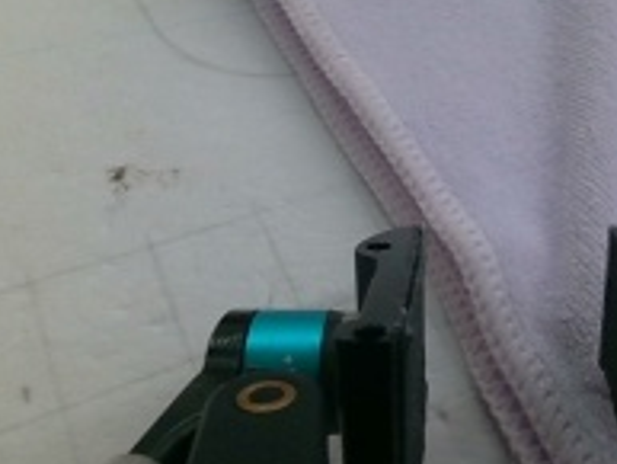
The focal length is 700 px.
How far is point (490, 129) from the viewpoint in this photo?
14.5cm

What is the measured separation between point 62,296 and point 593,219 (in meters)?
0.094

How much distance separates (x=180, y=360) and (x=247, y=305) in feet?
0.047

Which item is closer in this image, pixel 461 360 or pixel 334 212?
pixel 461 360

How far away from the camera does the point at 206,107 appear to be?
152mm

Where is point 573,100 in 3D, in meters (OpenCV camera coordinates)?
(0.060, -0.030, 0.152)

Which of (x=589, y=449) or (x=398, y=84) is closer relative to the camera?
(x=589, y=449)

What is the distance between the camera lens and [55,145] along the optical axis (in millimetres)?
145

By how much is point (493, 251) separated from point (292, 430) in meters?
0.059

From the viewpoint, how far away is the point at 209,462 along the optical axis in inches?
2.44

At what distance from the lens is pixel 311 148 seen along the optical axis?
5.73 inches

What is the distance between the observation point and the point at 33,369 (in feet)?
0.383

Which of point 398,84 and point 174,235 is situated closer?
point 174,235

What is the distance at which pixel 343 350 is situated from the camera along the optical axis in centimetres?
7.2

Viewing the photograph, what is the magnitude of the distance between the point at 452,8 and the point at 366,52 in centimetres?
2.9

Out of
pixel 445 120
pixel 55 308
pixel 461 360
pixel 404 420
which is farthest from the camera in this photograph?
pixel 445 120

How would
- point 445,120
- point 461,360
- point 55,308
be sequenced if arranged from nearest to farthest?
point 461,360
point 55,308
point 445,120

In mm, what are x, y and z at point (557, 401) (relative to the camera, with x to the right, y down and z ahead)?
(34, 23, 91)

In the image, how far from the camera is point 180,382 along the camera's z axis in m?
0.115

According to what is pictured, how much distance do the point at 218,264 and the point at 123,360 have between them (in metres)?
0.023

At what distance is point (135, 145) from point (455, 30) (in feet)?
0.261

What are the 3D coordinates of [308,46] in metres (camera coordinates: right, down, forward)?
(0.001, -0.042, 0.161)

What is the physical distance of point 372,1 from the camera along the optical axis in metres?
0.174
